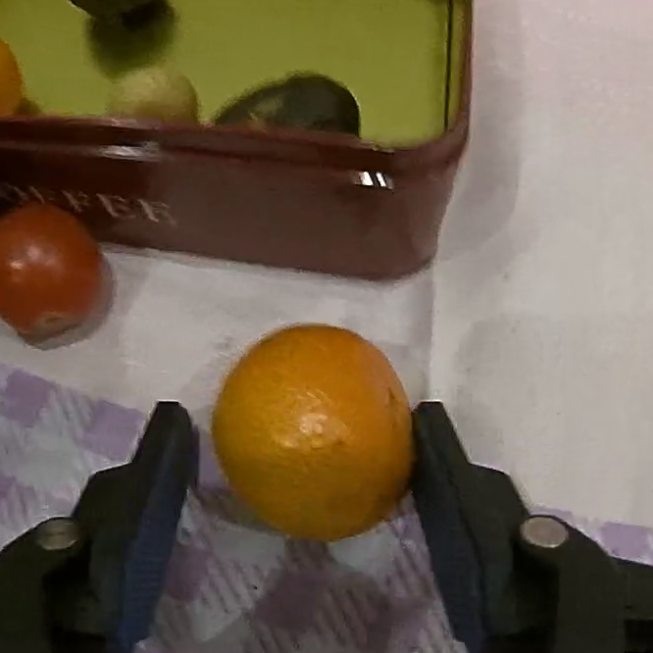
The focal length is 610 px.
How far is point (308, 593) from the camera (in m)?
0.117
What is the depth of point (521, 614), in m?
0.067
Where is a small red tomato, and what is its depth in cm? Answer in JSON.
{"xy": [41, 274], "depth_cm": 13.0}
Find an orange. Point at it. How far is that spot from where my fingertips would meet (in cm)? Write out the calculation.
Where the fingertips would meet: at (300, 435), depth ~ 12.9 cm
Orange: at (313, 441), depth ~ 9.9 cm
Ahead = object depth - fingertip depth = 9.9 - 12.9 = -3.0 cm
Right of the fingertips ~ 0.2 cm
Down from the fingertips ~ -0.7 cm
Distance = sqrt(ahead**2 + right**2 + down**2) = sqrt((-3.0)**2 + 0.2**2 + (-0.7)**2) = 3.1 cm
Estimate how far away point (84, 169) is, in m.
0.126
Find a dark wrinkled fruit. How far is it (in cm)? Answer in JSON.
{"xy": [308, 101], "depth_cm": 13.6}
